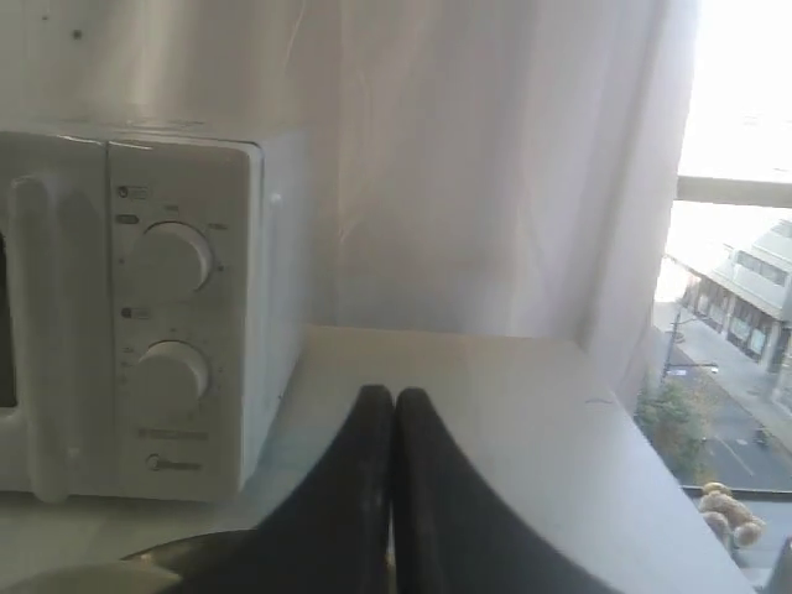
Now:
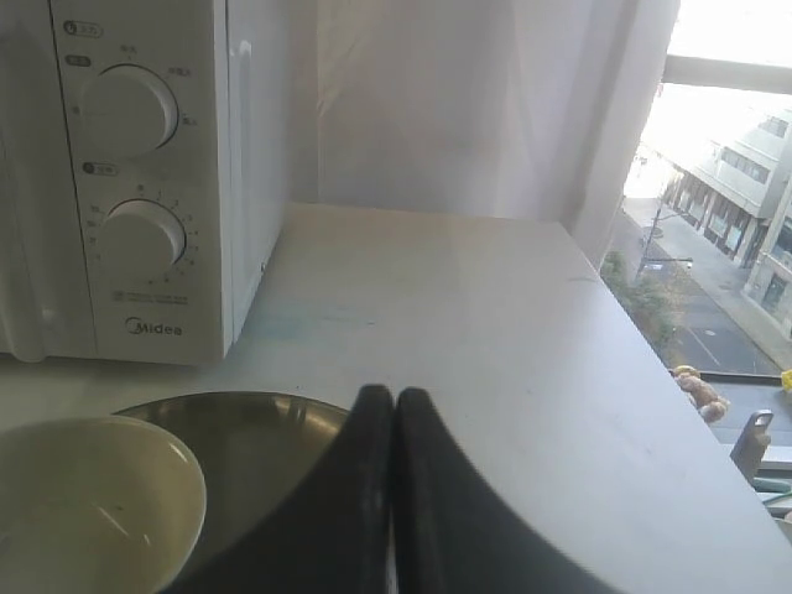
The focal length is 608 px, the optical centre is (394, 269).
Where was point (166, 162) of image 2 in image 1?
[198, 306]
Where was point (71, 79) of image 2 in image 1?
[119, 235]
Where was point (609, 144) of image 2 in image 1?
[618, 266]
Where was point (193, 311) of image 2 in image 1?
[215, 447]
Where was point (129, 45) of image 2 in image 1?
[172, 204]
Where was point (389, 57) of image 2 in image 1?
[404, 188]
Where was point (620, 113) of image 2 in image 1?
[627, 237]
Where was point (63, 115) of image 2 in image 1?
[107, 265]
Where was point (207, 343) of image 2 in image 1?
[226, 480]
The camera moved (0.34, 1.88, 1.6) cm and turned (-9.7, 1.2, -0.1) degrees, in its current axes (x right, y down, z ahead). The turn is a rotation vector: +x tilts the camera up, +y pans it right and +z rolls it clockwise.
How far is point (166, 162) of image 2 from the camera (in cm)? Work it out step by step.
In image 1: (198, 306)
Lens distortion: small
Corrected for the turn = (198, 306) rotated by (9.7, -1.2, 0.1) degrees = (183, 202)
Shift in y = 202 - 162 = 40 px
Pixels from centre = 202 - 269 = -67 px
Depth = (focal length * move down - pixels from centre * move ahead) / shift = (608 * 1.88 - (-67) * 1.6) / 40 = (1143.04 - (-107.2)) / 40 = 1250.24 / 40 = 31.3 cm
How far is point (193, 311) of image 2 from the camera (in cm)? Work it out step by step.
In image 1: (215, 447)
Lens distortion: small
Corrected for the turn = (215, 447) rotated by (9.7, -1.2, 0.1) degrees = (207, 340)
Shift in y = 340 - 311 = 29 px
Pixels from centre = 340 - 269 = 71 px
Depth = (focal length * move down - pixels from centre * move ahead) / shift = (608 * 1.88 - 71 * 1.6) / 29 = (1143.04 - 113.6) / 29 = 1029.44 / 29 = 35.5 cm
